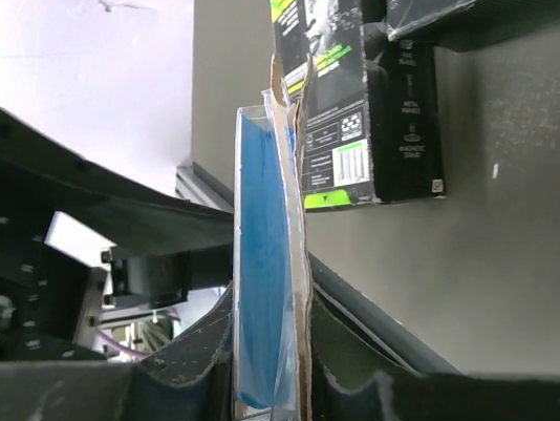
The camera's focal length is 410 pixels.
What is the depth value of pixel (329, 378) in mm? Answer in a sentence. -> The distance from the camera to pixel (329, 378) is 62 mm.
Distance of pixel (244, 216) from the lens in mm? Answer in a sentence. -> Looking through the camera, pixel (244, 216) is about 98 mm away.
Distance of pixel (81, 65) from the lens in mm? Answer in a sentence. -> Pixel (81, 65) sits 657 mm from the camera.
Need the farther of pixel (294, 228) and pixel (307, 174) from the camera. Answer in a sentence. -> Ranking pixel (294, 228) and pixel (307, 174) by depth, the farther comes out as pixel (307, 174).
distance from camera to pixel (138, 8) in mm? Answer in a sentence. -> Pixel (138, 8) sits 668 mm from the camera.
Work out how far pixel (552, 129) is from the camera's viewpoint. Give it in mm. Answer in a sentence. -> Seen from the camera, pixel (552, 129) lies at a depth of 186 mm.
